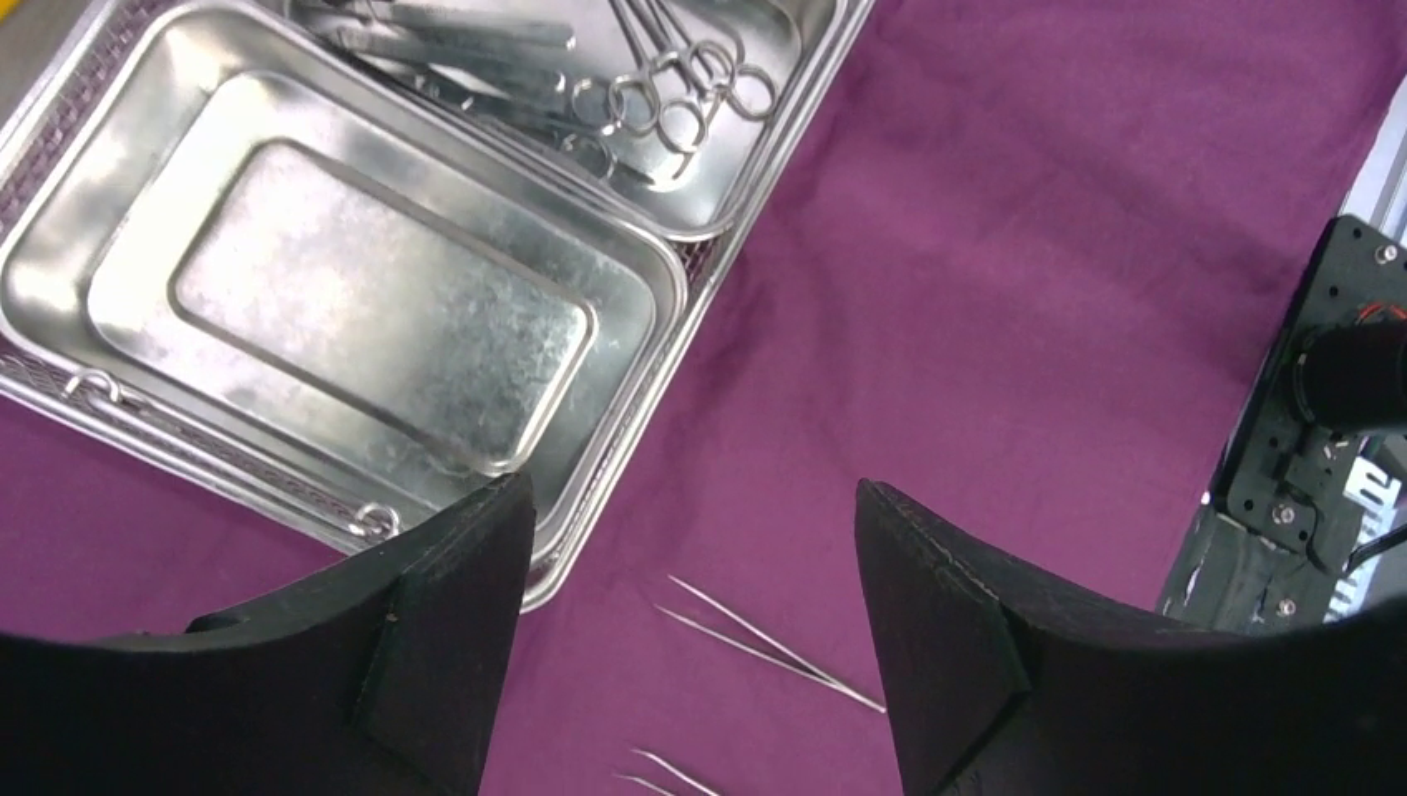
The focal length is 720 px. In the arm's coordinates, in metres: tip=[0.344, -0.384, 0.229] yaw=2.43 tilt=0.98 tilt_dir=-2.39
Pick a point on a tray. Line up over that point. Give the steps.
Tray: pixel (329, 289)
Going straight down, the gripper lands at: (631, 479)
Error right in the image ≈ -0.139 m
Error up in the image ≈ 0.086 m
Image right, in the arm's axes = (cos(yaw), sin(yaw)) = (cos(2.43), sin(2.43)) = (-0.757, 0.653)
Image up, in the arm's axes = (-sin(yaw), cos(yaw)) = (-0.653, -0.757)
Move = error right × image right + error up × image up = -0.139 × (-0.757, 0.653) + 0.086 × (-0.653, -0.757) = (0.049, -0.156) m
Target = tip + move = (0.344, -0.384) + (0.049, -0.156) = (0.393, -0.540) m
Distance to move = √(0.049² + (-0.156)²) = 0.164 m
Already lined up (within 0.02 m)? 0.164 ≥ 0.02, so no
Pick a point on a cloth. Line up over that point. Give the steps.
Cloth: pixel (989, 327)
Going straight down, the gripper lands at: (631, 479)
Error right in the image ≈ 0.193 m
Error up in the image ≈ 0.081 m
Image right, in the arm's axes = (cos(yaw), sin(yaw)) = (cos(2.43), sin(2.43)) = (-0.757, 0.653)
Image up, in the arm's axes = (-sin(yaw), cos(yaw)) = (-0.653, -0.757)
Move = error right × image right + error up × image up = 0.193 × (-0.757, 0.653) + 0.081 × (-0.653, -0.757) = (-0.199, 0.065) m
Target = tip + move = (0.344, -0.384) + (-0.199, 0.065) = (0.145, -0.319) m
Distance to move = √((-0.199)² + 0.065²) = 0.209 m
Already lined up (within 0.02 m)? 0.209 ≥ 0.02, so no
